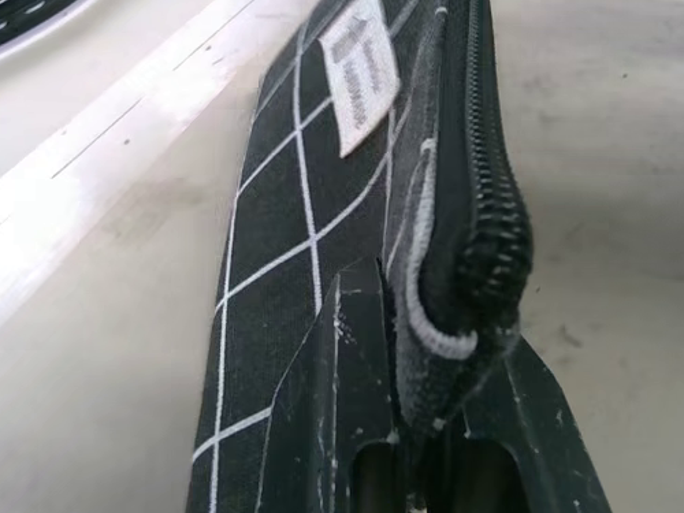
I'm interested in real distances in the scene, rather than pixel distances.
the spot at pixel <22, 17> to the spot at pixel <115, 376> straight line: 10 inches
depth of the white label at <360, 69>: 6 inches
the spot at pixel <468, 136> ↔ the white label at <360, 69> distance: 3 inches
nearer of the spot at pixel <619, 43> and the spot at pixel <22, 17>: The spot at pixel <619, 43>
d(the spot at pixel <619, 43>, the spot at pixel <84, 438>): 10 inches
